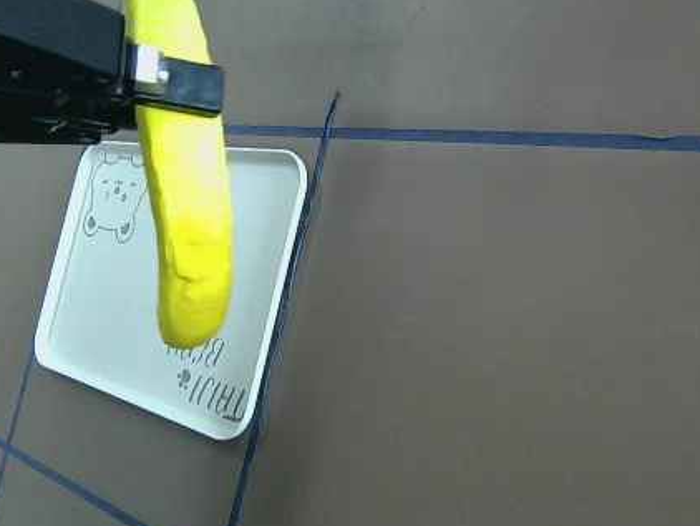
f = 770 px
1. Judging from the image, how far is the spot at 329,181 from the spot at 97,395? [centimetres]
37 cm
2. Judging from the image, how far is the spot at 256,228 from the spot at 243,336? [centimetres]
10 cm
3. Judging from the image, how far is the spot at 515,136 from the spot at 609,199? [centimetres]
9 cm
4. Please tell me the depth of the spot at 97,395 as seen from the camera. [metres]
0.84 m
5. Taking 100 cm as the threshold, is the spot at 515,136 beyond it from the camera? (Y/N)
N
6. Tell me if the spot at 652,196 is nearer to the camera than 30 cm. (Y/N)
N
